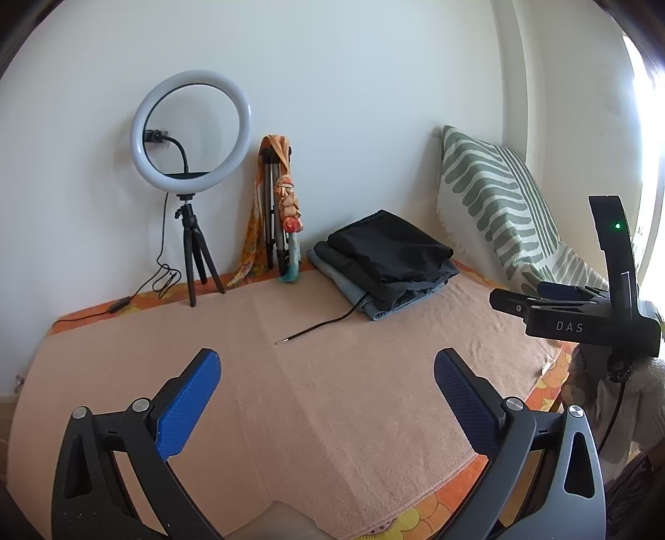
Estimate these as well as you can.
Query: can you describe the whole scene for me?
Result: a flat surface with a peach-pink cover over an orange floral fabric sits against a plain white wall. a ring light on a small tripod, another tripod draped with an orange scarf, a stack of folded dark and blue fabric and a green and white striped pillow are along the back. two dark gripper jaws with blue pads reach in from the bottom, and a second black device marked 'das' is held by a gloved hand on the right.
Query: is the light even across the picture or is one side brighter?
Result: the right edge is the brightest, with strong light coming in there, while the rest is lit fairly softly.
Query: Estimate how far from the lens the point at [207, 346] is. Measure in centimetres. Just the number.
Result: 38.1
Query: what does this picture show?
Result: a gripper's two blue-padded jaws over a bed-like surface with a pinkish cover, with a ring light, folded dark clothes and a striped pillow toward the back.
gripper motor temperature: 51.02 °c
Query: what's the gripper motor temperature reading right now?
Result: 51.02 °c
